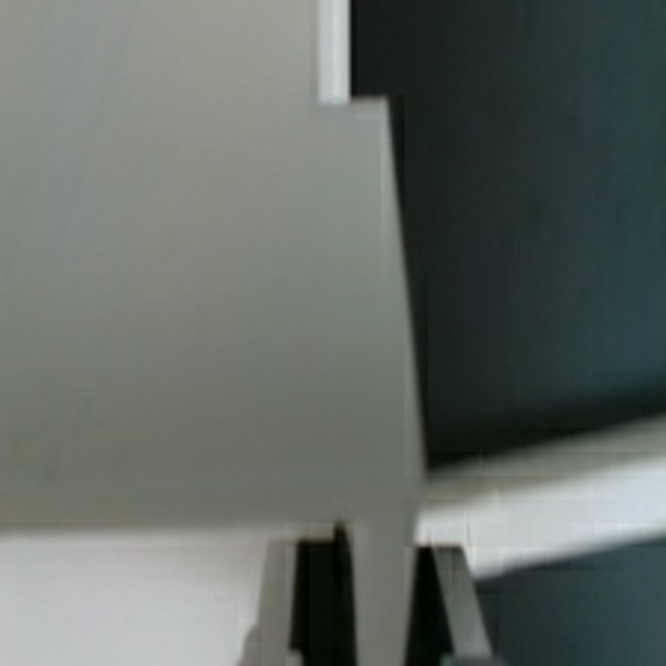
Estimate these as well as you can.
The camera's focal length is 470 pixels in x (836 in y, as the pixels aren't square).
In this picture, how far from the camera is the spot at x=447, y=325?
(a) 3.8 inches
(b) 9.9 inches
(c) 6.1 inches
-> b
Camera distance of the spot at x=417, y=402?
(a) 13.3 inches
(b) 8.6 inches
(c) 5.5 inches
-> b
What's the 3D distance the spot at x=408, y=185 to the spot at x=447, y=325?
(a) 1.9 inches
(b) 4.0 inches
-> a
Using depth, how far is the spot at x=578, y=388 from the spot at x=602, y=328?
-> 0.8 inches.
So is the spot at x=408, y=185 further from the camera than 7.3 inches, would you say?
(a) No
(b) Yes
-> b
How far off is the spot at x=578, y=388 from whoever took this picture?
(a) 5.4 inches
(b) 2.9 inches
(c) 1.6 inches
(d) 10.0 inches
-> d
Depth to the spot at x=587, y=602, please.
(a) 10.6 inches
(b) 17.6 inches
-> a
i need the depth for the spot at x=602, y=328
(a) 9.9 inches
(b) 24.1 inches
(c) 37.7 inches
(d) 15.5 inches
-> a
